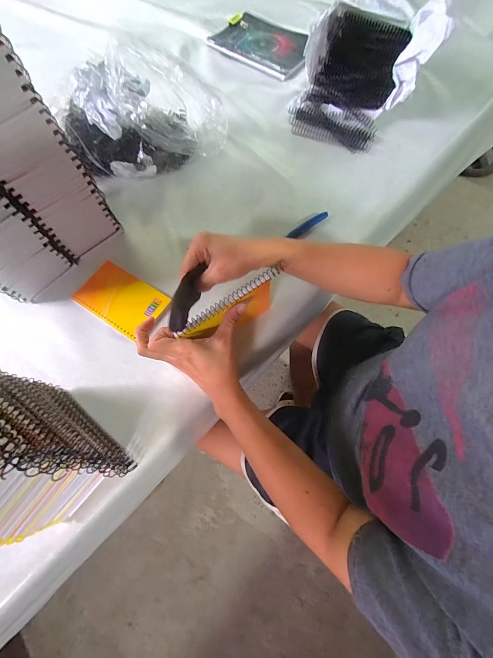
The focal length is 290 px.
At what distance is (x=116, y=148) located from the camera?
46.6 centimetres

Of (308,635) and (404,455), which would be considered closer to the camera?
(404,455)

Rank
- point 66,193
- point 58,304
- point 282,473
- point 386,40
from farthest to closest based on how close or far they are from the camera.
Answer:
point 386,40 > point 58,304 > point 66,193 > point 282,473

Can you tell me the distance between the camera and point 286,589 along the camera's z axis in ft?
3.037

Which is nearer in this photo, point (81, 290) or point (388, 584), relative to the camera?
point (388, 584)

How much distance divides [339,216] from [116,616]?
4.202 ft

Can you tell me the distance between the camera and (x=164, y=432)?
363 mm

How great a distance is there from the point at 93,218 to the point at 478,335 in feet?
1.608

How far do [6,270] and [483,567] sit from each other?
54.5cm

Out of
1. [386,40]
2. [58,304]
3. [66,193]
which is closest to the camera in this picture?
[66,193]

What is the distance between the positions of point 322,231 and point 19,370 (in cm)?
48.9

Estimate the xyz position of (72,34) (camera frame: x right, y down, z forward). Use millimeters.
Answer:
(-431, -730, 717)

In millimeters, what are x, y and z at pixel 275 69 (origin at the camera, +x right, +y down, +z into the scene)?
(62, -554, 620)

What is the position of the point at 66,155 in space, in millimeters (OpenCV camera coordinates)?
(-219, -210, 351)

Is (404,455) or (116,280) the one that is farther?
(116,280)

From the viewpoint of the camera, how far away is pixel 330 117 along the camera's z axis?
0.554 m

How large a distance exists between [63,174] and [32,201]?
5.1 cm

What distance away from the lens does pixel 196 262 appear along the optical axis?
0.336m

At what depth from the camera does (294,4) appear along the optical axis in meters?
0.724

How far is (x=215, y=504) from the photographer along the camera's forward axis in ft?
3.382

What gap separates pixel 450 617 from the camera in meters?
0.165

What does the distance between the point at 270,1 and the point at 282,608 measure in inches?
67.87

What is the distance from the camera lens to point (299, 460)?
33.0 cm
